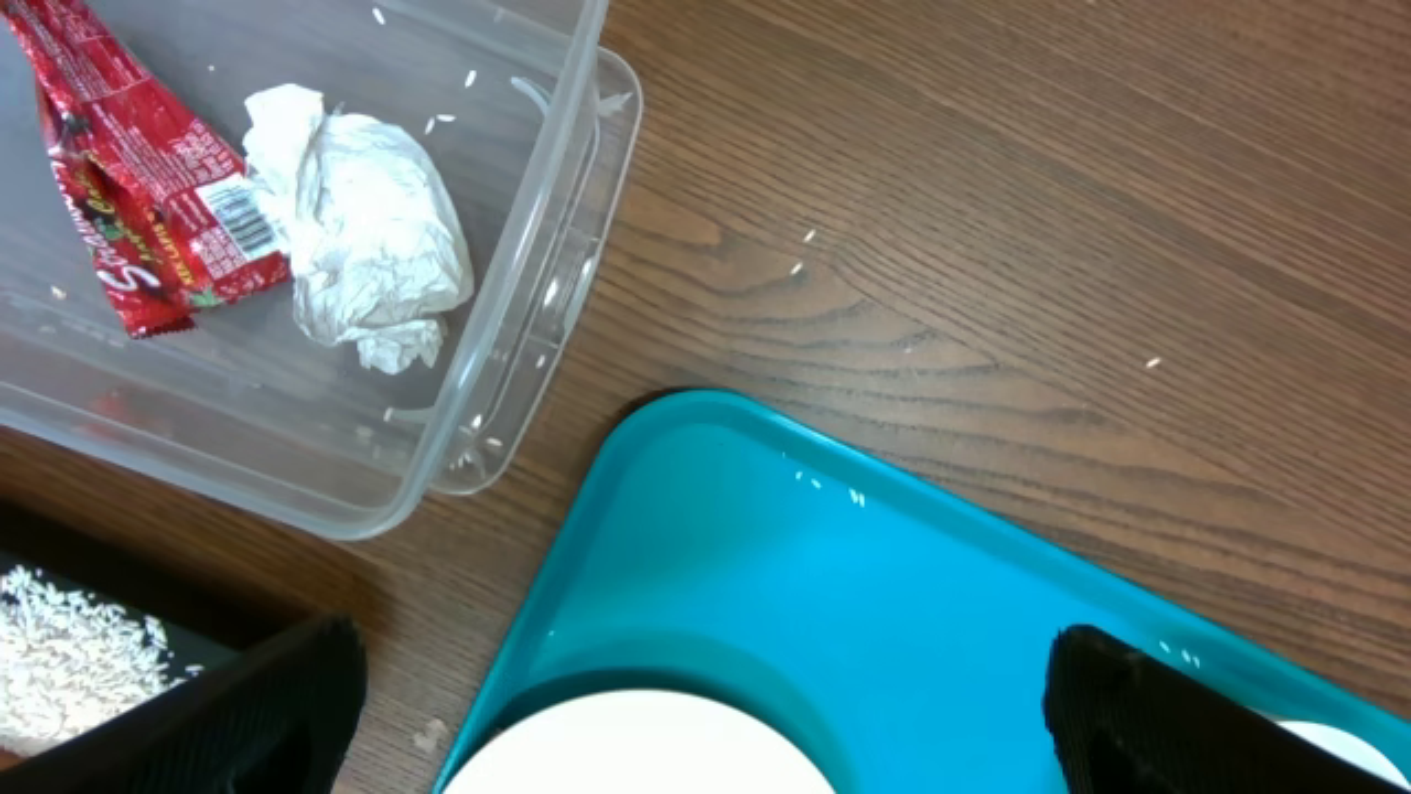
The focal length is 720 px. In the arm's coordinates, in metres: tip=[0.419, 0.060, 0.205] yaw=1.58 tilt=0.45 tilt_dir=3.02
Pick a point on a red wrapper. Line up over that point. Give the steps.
Red wrapper: pixel (148, 173)
Where the gripper would land: (674, 472)
Gap right in the picture ≈ -0.192 m
Gap up in the picture ≈ 0.111 m
Picture right, in the arm's axes = (cos(yaw), sin(yaw)) = (cos(1.58), sin(1.58)) = (-0.009, 1.000)
Picture up, in the arm's axes = (-sin(yaw), cos(yaw)) = (-1.000, -0.009)
Move = gap right · picture right + gap up · picture up = -0.192 · (-0.009, 1.000) + 0.111 · (-1.000, -0.009) = (-0.109, -0.193) m
New position = tip + move = (0.419, 0.060) + (-0.109, -0.193) = (0.310, -0.133) m
Distance to move = √((-0.109)² + (-0.193)²) = 0.222 m
Already lined up (within 0.02 m)? 0.222 ≥ 0.02, so no
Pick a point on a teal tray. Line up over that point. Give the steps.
Teal tray: pixel (772, 581)
Where the gripper would land: (674, 472)
Gap right in the picture ≈ 0.043 m
Gap up in the picture ≈ -0.047 m
Picture right, in the arm's axes = (cos(yaw), sin(yaw)) = (cos(1.58), sin(1.58)) = (-0.009, 1.000)
Picture up, in the arm's axes = (-sin(yaw), cos(yaw)) = (-1.000, -0.009)
Move = gap right · picture right + gap up · picture up = 0.043 · (-0.009, 1.000) + (-0.047) · (-1.000, -0.009) = (0.047, 0.043) m
New position = tip + move = (0.419, 0.060) + (0.047, 0.043) = (0.466, 0.103) m
Distance to move = √(0.047² + 0.043²) = 0.064 m
Already lined up (within 0.02 m)? 0.064 ≥ 0.02, so no
